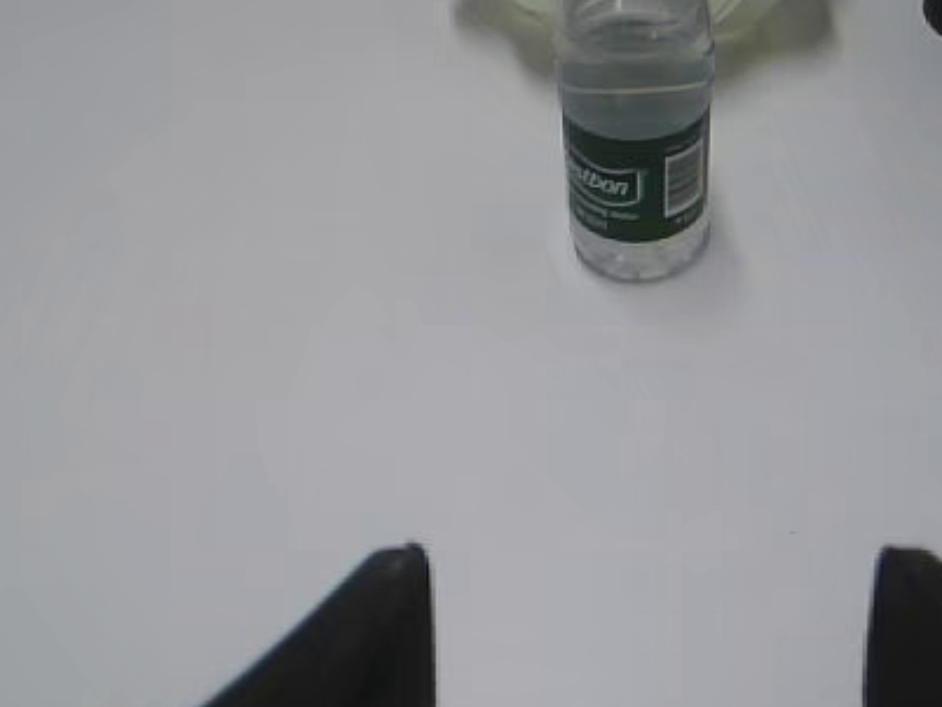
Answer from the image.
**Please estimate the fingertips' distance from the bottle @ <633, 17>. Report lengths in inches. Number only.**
12.1

